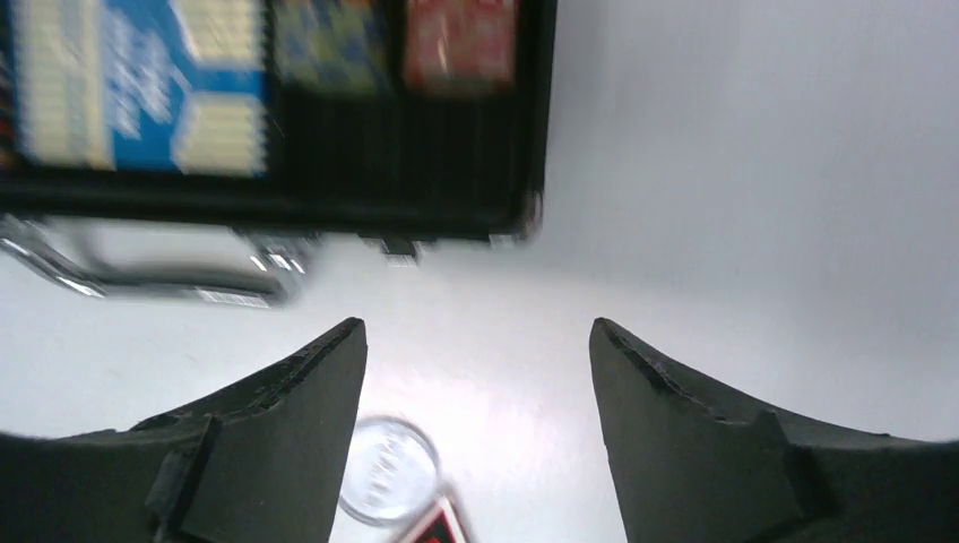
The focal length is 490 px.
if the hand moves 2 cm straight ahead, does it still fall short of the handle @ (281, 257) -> yes
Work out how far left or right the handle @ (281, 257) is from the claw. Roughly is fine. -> Close to 7 cm to the left.
